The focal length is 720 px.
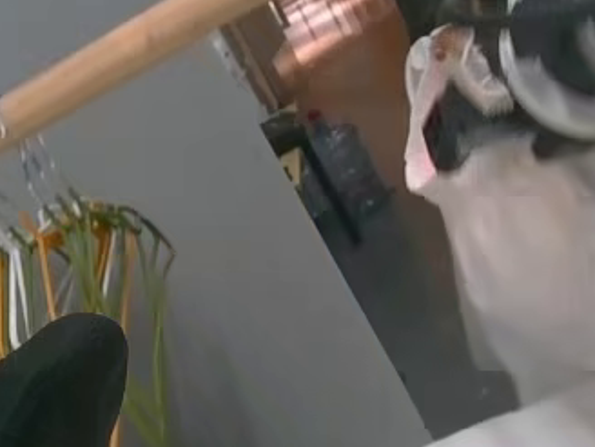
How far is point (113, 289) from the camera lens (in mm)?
487

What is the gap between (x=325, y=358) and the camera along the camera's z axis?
78.9 cm

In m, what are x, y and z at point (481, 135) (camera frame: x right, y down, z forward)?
(0.076, -0.036, 0.301)

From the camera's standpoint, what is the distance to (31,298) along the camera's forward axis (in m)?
0.414

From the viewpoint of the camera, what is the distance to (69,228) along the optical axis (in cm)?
43.7

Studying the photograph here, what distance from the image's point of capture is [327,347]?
79.1 centimetres

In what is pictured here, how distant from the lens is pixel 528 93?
262mm

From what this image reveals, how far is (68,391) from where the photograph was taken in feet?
0.257

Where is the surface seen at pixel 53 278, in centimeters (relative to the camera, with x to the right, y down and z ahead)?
(-14.9, 3.4, 43.7)

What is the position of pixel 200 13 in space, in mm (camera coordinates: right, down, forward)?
(-48, -104, 367)

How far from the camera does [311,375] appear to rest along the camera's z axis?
778 mm

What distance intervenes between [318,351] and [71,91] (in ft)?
1.527

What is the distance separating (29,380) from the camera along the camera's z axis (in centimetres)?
7.4
